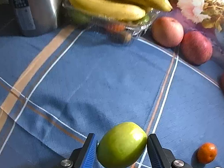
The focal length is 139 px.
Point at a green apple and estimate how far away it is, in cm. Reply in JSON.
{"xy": [122, 146], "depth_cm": 10.9}
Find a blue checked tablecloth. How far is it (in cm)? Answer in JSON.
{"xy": [77, 81], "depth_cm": 21.5}
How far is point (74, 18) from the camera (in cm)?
24.7
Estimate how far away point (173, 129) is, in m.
0.215
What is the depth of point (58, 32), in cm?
25.0
